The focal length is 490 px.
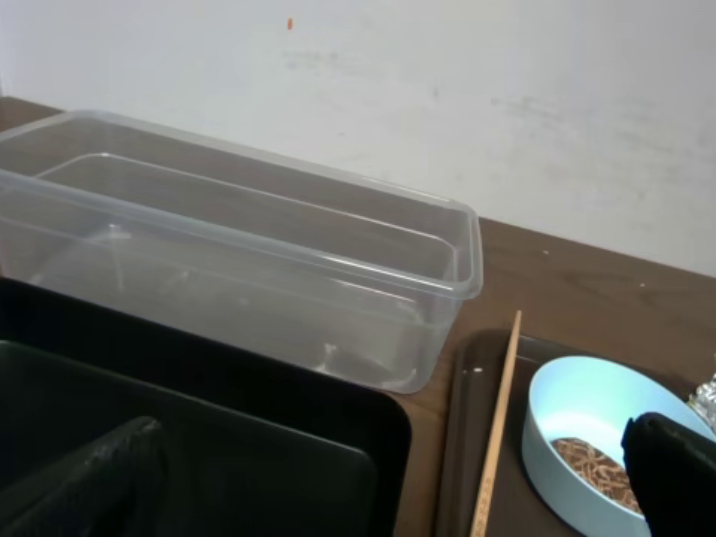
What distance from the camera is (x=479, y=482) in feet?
0.883

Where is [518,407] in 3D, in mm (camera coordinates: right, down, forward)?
(111, 96, 325)

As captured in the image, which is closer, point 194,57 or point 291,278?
point 291,278

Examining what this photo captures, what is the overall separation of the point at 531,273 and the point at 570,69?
0.227 m

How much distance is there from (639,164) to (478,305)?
291 mm

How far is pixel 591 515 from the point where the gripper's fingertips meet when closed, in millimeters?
205

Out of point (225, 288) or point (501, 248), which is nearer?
point (225, 288)

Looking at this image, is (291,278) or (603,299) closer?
(291,278)

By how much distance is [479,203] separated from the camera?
1.980 ft

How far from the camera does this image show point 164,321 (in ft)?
1.117

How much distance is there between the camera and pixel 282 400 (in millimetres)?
279

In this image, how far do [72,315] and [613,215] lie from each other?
56.8cm

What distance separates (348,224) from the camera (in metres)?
0.401

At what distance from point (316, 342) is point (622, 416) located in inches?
8.27

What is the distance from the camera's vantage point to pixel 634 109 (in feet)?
1.688

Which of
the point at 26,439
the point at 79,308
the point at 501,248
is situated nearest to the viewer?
the point at 26,439

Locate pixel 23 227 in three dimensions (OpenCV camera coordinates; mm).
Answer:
(-201, -25, 308)

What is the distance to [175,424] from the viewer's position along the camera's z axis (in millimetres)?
277

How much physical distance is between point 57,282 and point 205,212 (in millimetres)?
124

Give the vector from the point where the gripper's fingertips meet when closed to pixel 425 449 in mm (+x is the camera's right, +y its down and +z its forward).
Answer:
(34, 76, 196)

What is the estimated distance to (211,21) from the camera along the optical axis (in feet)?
1.831

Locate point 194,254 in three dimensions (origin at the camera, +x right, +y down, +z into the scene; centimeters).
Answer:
(-9.5, -0.8, 29.2)

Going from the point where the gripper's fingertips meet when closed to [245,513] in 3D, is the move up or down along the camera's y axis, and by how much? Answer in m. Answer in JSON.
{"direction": "down", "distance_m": 0.086}

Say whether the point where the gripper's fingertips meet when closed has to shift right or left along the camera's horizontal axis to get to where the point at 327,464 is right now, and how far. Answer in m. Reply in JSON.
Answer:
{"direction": "left", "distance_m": 0.024}

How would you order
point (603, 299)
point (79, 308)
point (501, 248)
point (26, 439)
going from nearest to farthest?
1. point (26, 439)
2. point (79, 308)
3. point (603, 299)
4. point (501, 248)

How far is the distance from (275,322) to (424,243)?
143 millimetres

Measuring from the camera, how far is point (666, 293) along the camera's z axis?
526mm
